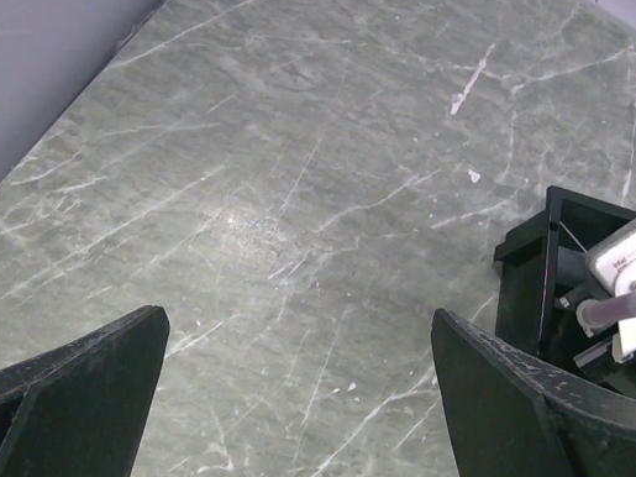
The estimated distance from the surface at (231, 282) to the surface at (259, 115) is 152 mm.
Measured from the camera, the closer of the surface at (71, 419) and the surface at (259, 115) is the surface at (71, 419).
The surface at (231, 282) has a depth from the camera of 376 mm.
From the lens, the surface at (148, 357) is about 137 mm away.
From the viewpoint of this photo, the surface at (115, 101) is 409 mm away.
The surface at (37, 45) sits 361 mm from the camera.
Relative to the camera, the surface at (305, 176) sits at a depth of 417 mm.
